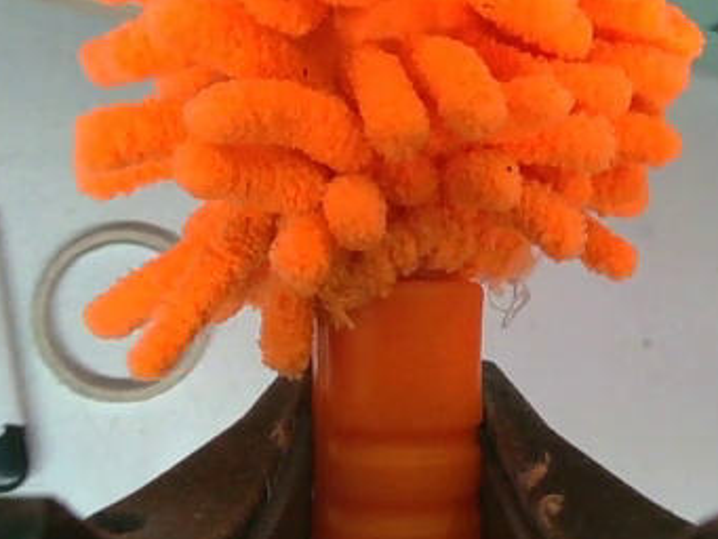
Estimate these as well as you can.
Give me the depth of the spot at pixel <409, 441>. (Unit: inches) 4.4 inches
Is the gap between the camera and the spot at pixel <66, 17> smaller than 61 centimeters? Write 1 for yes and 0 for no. 1
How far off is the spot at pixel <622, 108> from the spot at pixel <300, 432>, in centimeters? 6.0 centimeters
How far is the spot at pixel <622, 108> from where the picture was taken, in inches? 4.3 inches
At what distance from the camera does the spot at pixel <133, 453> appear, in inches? 17.8 inches
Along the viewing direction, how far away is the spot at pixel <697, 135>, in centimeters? 53.4 centimeters
